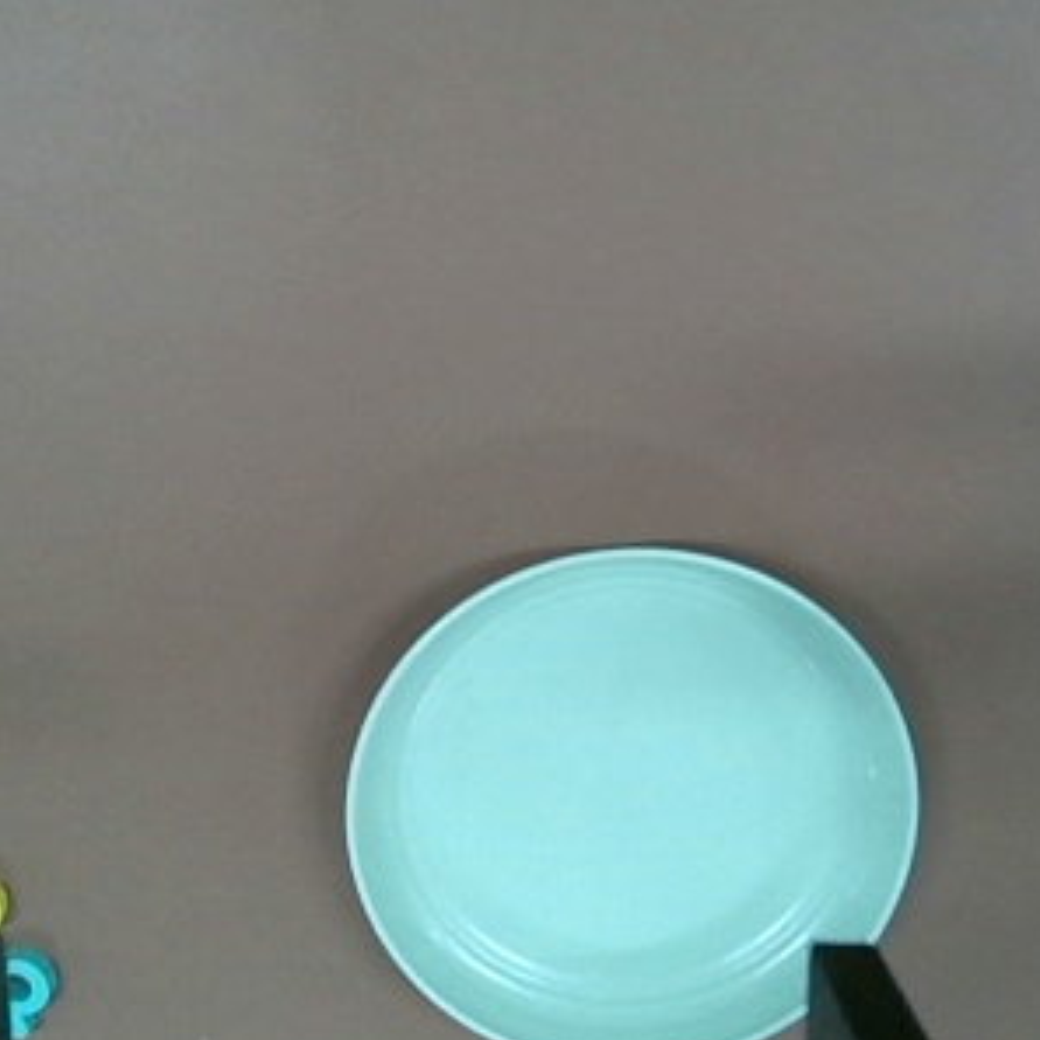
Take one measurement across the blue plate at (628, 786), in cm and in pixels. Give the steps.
Real span ≈ 19.9 cm
Edge pixels: (435, 1002), (823, 613)
Span in pixels = sqrt((823 - 435)^2 + (1002 - 613)^2) = 549 px
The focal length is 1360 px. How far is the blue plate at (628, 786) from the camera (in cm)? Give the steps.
Depth = focal length * real span / span in pixels = 1360 * 19.9 / 549 = 49.3 cm
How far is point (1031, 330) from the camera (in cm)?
45.6
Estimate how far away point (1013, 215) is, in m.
0.45
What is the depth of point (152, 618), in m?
0.48
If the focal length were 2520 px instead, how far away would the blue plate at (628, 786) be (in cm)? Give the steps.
Depth = focal length * real span / span in pixels = 2520 * 19.9 / 549 = 91.3 cm
